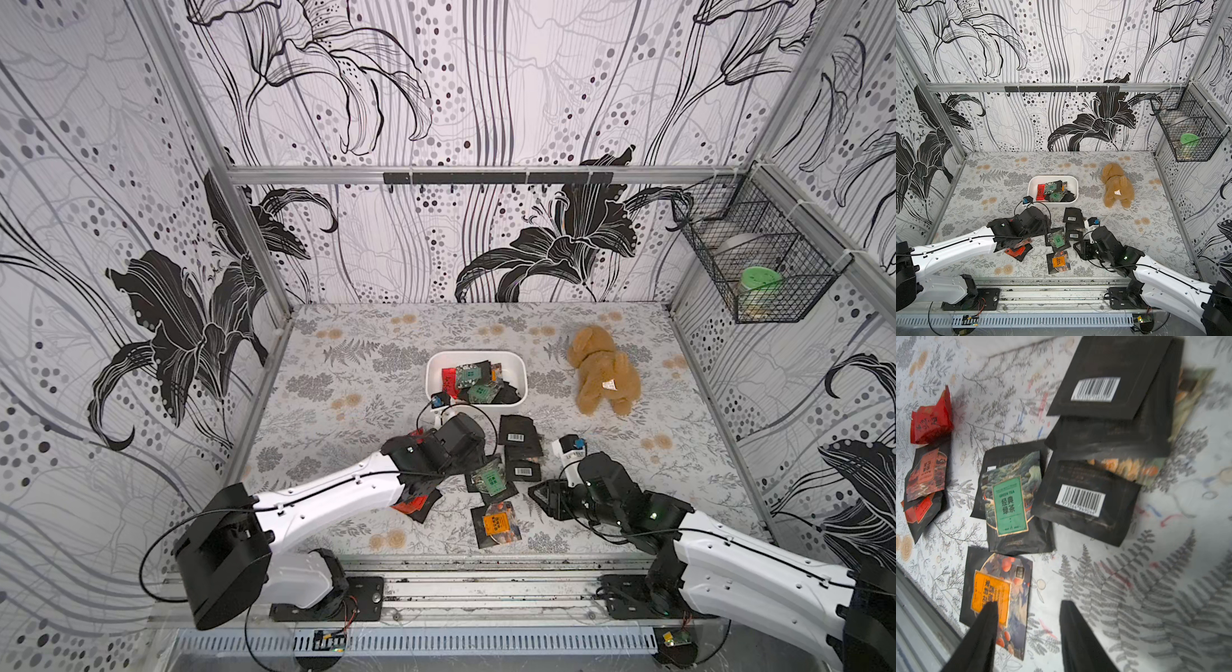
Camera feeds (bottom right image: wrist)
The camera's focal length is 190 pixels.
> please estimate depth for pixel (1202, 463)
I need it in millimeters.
135 millimeters
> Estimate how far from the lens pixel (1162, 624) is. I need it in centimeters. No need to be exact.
13 centimeters
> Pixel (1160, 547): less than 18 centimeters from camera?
yes
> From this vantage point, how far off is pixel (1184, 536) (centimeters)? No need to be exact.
13 centimeters
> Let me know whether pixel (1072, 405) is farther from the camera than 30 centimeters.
no
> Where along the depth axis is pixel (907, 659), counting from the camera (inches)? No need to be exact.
9 inches
